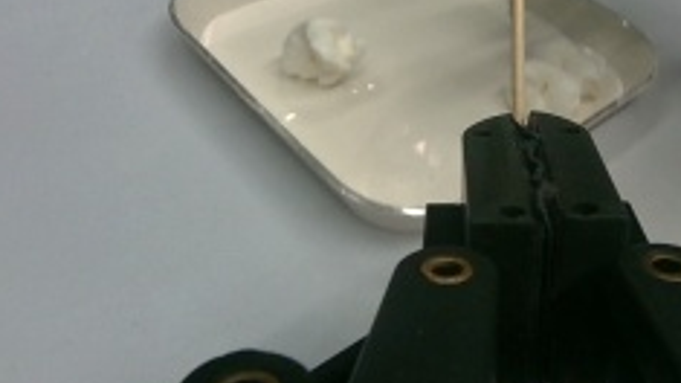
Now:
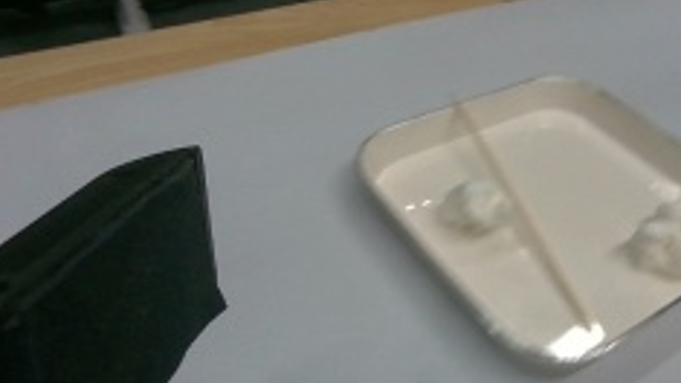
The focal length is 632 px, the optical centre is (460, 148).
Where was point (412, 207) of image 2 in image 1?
[247, 60]
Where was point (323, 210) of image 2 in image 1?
[133, 69]
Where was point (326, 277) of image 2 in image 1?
[134, 144]
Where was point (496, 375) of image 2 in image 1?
[346, 239]
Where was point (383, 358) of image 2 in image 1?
[206, 230]
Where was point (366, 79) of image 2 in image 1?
out of view
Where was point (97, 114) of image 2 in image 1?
out of view
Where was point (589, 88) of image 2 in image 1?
out of view
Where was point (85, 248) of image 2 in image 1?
on the gripper
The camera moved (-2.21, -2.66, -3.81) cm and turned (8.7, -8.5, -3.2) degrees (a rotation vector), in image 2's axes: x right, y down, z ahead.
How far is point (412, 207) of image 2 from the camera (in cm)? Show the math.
In image 1: (247, 60)
Lens distortion: small
Corrected for the turn = (247, 60) rotated by (-8.7, 8.5, 3.2) degrees = (351, 149)
Parallax in x = 351 - 412 = -61 px
Pixels from centre = 351 - 460 = -109 px
Depth = (focal length * move right - pixels from centre * move ahead) / parallax = (632 * (-2.21) - (-109) * (-3.81)) / (-61) = (-1396.72 - 415.29) / (-61) = -1812.01 / (-61) = 29.7 cm
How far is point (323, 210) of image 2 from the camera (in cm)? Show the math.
In image 1: (133, 69)
Lens distortion: small
Corrected for the turn = (133, 69) rotated by (-8.7, 8.5, 3.2) degrees = (248, 153)
Parallax in x = 248 - 323 = -75 px
Pixels from centre = 248 - 460 = -212 px
Depth = (focal length * move right - pixels from centre * move ahead) / parallax = (632 * (-2.21) - (-212) * (-3.81)) / (-75) = (-1396.72 - 807.72) / (-75) = -2204.44 / (-75) = 29.4 cm
